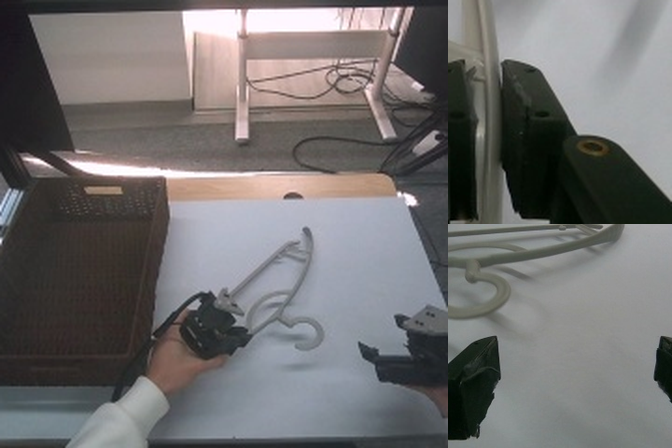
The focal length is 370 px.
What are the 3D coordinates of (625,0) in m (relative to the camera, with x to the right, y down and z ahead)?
(0.028, -0.051, 0.185)

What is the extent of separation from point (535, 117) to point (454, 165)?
22 millimetres

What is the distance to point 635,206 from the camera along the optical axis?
67 mm

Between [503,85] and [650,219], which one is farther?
[503,85]

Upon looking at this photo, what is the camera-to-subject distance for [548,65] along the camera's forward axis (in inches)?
6.22

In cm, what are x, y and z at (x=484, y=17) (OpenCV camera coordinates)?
(-2.7, -3.4, 12.9)

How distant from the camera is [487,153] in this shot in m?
0.10

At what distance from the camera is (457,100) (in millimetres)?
91

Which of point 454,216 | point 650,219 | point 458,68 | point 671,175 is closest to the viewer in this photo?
point 650,219

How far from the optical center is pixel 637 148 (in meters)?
0.16

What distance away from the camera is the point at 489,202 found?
0.316ft

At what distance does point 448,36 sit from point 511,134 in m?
0.07

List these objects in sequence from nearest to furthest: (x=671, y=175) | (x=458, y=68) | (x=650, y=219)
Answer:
1. (x=650, y=219)
2. (x=458, y=68)
3. (x=671, y=175)

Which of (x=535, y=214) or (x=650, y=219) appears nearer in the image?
(x=650, y=219)

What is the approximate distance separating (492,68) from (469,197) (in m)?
0.05

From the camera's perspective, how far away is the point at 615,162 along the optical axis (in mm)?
80

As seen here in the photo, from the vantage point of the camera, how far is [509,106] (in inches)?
4.02

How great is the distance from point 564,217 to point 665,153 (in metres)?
0.09

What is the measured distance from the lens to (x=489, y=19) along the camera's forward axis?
0.13m

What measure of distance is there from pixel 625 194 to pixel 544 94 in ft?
0.12

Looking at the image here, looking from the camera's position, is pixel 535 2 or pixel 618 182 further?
pixel 535 2

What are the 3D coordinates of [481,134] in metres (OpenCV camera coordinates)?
(-0.023, 0.007, 0.106)

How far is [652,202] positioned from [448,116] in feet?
0.15
